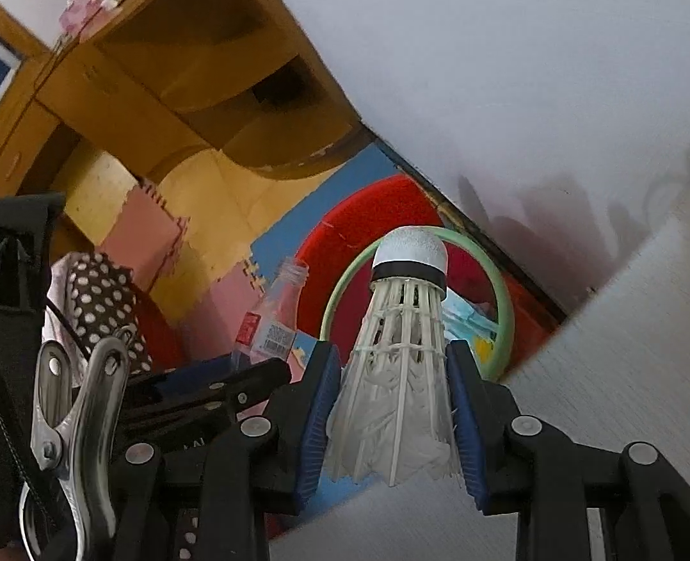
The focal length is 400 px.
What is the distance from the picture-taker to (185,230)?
1.482 meters

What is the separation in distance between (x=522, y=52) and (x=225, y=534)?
1.054 feet

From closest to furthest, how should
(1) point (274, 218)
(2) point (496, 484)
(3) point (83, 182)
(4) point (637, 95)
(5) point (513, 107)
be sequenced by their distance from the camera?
1. (2) point (496, 484)
2. (4) point (637, 95)
3. (5) point (513, 107)
4. (1) point (274, 218)
5. (3) point (83, 182)

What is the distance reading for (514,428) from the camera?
0.075m

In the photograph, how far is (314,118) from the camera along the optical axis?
1.173m

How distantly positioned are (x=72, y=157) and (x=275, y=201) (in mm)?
1258

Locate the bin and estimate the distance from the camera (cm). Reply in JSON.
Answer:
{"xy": [500, 308], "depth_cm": 40.5}

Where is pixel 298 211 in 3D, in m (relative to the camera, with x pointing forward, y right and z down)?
(1.233, -0.149, -0.215)

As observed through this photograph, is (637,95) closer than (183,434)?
No

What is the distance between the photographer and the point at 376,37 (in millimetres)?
467

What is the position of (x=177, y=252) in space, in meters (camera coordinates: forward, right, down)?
(1.464, -0.665, -0.098)

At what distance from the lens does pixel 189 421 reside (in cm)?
13.0

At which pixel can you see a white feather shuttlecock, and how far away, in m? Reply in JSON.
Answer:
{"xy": [401, 372], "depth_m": 0.106}

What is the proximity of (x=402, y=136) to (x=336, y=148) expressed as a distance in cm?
36.3

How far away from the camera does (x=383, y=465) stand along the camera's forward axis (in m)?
0.090

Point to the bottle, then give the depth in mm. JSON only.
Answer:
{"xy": [272, 327], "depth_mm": 219}

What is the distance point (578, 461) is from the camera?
6.2 centimetres

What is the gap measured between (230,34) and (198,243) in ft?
2.488

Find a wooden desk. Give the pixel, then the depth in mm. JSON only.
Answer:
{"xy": [138, 77], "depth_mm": 972}

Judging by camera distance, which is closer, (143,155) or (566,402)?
(566,402)

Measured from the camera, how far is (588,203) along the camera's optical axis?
1.085 ft
